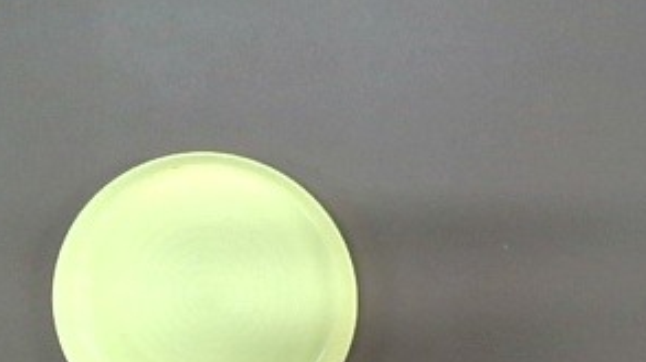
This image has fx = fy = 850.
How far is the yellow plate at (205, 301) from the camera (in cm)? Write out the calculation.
Physical span ≈ 18.6 cm
Edges: (53, 298), (357, 298)
Span in the image = 357 − 53 = 304 px
Distance = focal length × physical span ÷ span in the image = 850 × 18.6 ÷ 304 = 52.0 cm
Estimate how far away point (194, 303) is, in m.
0.535
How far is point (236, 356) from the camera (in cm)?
54.0
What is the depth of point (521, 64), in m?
0.522
